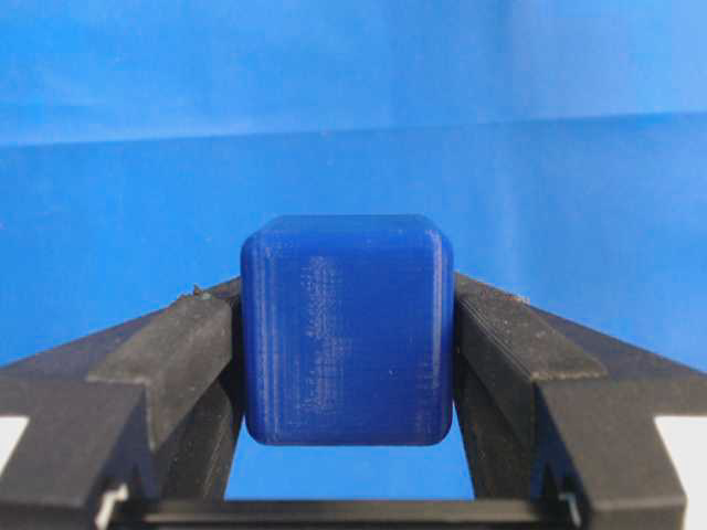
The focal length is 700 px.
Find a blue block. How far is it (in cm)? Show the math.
Location: (348, 330)
Opposite edges: (242, 330), (453, 330)
Span in the image = 453 - 242 = 211 px
Actual span ≈ 3.8 cm
Depth = focal length * actual span / span in the image = 700 * 3.8 / 211 = 12.6 cm
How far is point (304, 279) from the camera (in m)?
0.124
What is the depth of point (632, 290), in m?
0.347
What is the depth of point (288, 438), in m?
0.127
